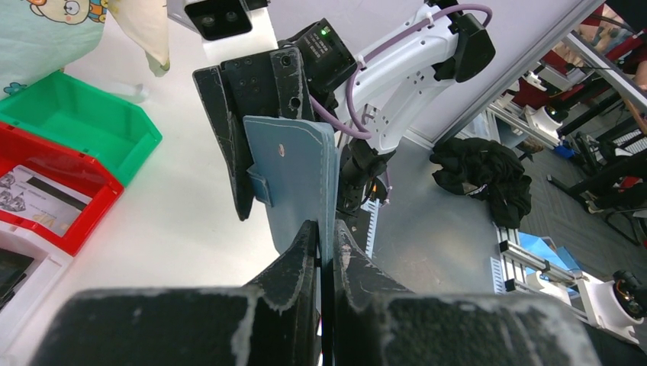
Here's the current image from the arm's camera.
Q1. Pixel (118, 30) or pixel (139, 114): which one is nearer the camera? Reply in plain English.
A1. Looks like pixel (139, 114).

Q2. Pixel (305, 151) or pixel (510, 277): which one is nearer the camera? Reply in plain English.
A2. Looks like pixel (305, 151).

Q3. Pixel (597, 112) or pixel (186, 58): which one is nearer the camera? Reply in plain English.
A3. Looks like pixel (186, 58).

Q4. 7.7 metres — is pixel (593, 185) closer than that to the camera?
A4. Yes

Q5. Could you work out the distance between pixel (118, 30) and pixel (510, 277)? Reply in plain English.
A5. 1.082 metres or so.

